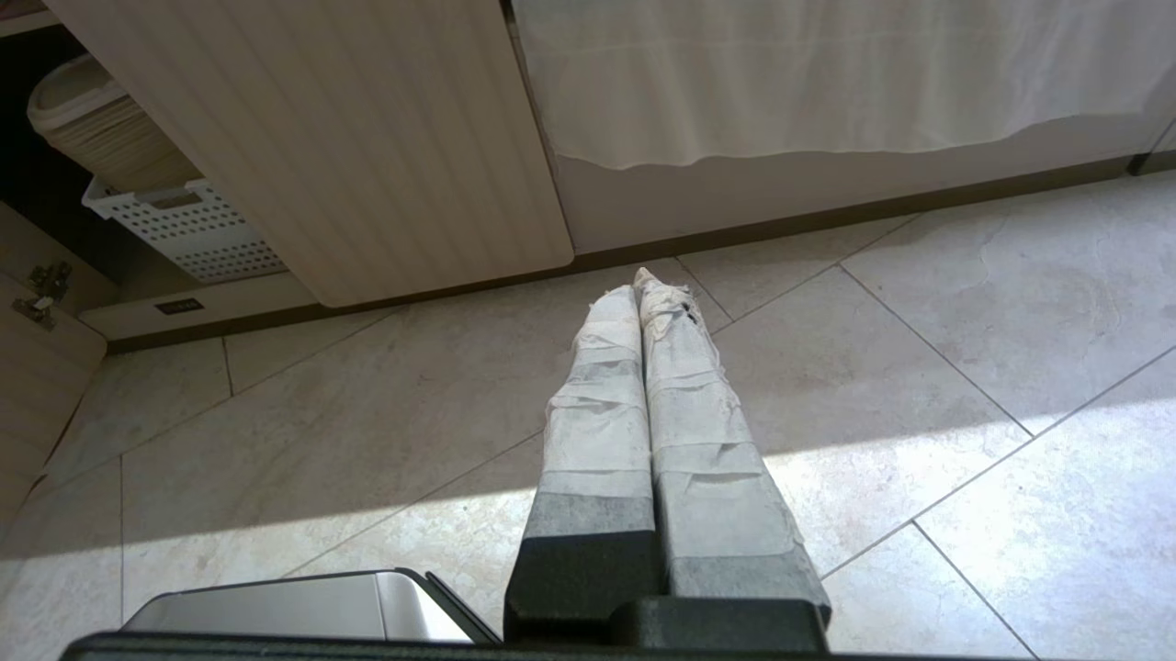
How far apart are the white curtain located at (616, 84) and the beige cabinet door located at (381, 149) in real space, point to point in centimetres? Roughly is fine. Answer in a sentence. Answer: The Euclidean distance from the white curtain located at (616, 84) to the beige cabinet door located at (381, 149) measures 28 cm.
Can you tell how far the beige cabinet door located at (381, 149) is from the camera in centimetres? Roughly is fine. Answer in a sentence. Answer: Looking through the camera, the beige cabinet door located at (381, 149) is about 69 cm away.
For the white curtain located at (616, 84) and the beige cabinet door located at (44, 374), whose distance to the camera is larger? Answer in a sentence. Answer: Of the two, the white curtain located at (616, 84) and the beige cabinet door located at (44, 374), the farther is the beige cabinet door.
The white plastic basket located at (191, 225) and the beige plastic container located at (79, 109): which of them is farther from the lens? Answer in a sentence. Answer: Comparing how far the white plastic basket located at (191, 225) and the beige plastic container located at (79, 109) are from the camera, the farther is the white plastic basket.
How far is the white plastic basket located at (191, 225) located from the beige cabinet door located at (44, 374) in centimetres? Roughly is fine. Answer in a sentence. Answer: Measured point to point, the white plastic basket located at (191, 225) and the beige cabinet door located at (44, 374) are 32 cm apart.
